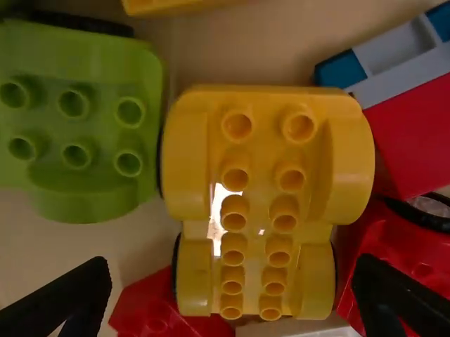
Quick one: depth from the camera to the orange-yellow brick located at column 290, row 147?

81 millimeters

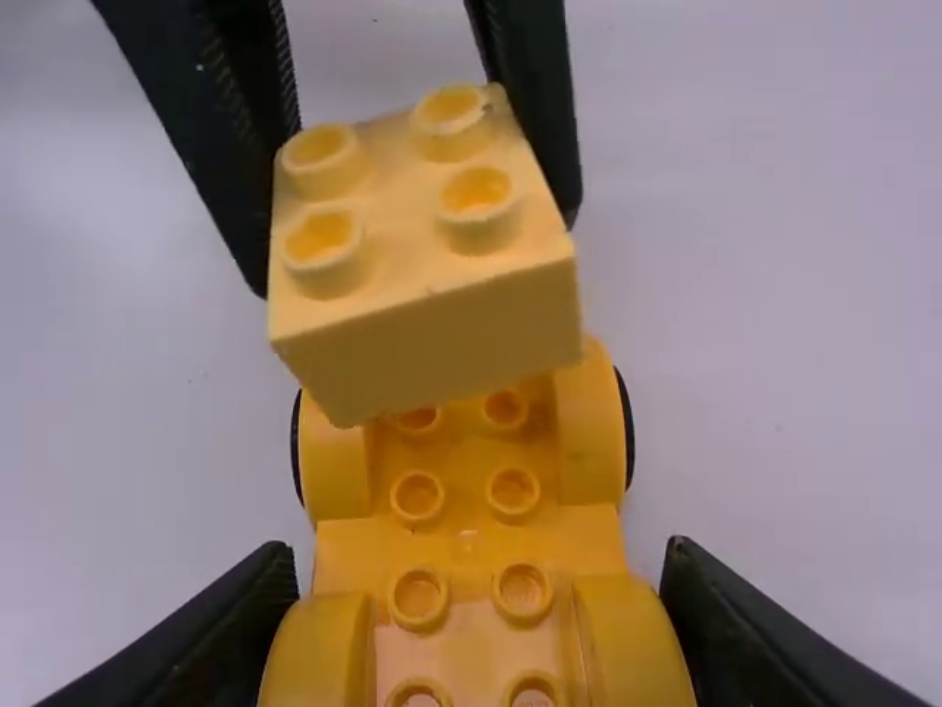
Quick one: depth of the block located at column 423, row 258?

62 millimeters

